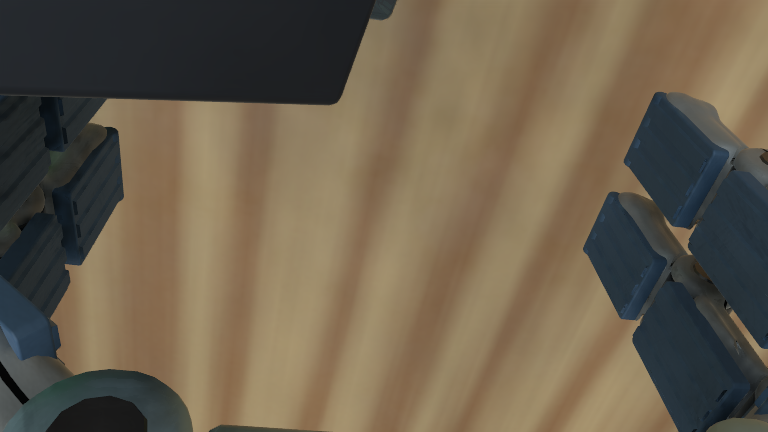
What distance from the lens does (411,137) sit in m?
0.26

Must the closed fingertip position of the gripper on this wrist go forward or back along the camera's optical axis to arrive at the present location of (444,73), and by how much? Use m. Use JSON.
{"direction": "forward", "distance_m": 0.101}

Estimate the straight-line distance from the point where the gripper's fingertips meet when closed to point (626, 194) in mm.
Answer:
64

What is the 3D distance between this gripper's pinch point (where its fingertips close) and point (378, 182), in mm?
129

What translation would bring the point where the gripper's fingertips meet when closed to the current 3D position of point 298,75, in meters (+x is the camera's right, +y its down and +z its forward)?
(-0.010, -0.001, -0.066)

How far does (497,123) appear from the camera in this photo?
0.850ft

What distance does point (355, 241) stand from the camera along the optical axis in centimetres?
29.4

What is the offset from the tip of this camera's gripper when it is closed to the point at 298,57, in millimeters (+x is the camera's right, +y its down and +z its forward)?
(-10, -3, -68)

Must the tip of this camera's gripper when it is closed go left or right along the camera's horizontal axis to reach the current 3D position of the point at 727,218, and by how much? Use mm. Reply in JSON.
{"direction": "right", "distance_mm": 65}

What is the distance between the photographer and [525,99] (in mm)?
253

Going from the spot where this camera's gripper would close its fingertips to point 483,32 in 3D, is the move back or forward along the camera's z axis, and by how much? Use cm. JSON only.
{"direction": "forward", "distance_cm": 9.1}

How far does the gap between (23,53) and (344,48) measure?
1.51 inches

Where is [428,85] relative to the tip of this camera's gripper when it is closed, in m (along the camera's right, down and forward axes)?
(0.019, -0.036, 0.104)

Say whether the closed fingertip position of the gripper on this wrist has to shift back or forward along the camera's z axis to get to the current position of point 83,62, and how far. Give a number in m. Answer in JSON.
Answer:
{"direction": "back", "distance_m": 0.084}

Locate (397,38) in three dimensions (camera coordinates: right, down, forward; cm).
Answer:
(0.5, -7.0, 24.2)

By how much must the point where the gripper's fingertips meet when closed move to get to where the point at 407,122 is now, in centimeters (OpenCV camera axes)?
(1.1, -2.2, 11.3)

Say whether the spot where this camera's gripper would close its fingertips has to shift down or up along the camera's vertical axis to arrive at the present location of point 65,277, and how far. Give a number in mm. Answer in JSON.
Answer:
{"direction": "down", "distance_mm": 29}

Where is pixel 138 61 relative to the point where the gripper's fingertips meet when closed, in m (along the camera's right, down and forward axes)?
(-0.026, 0.000, -0.080)

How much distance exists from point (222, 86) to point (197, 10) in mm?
11
